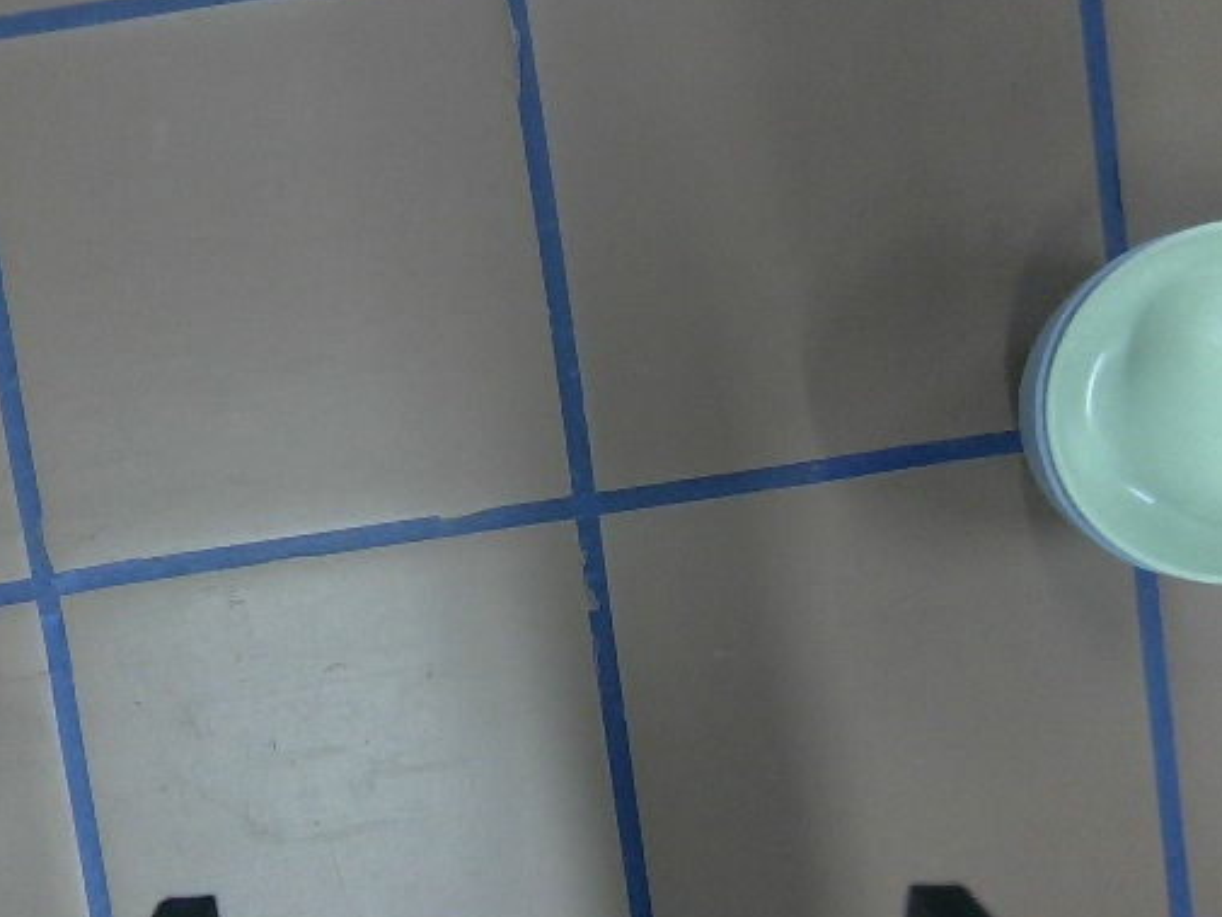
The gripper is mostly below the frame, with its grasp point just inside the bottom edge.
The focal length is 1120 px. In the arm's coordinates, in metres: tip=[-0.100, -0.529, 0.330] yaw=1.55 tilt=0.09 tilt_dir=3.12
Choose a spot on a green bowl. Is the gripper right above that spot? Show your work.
Green bowl: pixel (1167, 402)
Spot straight below the gripper: (503, 626)
Offset right in the image ≈ 0.281 m
Offset up in the image ≈ 0.092 m
Image right, in the arm's axes = (cos(yaw), sin(yaw)) = (cos(1.55), sin(1.55)) = (0.021, 1.000)
Image up, in the arm's axes = (-sin(yaw), cos(yaw)) = (-1.000, 0.021)
Move = offset right * image right + offset up * image up = 0.281 * (0.021, 1.000) + 0.092 * (-1.000, 0.021) = (-0.086, 0.283) m
New position = tip + move = (-0.100, -0.529) + (-0.086, 0.283) = (-0.186, -0.246) m
Distance to move = sqrt((-0.086)^2 + 0.283^2) = 0.296 m
Lined up (within 0.02 m)? 0.296 >= 0.02, so no
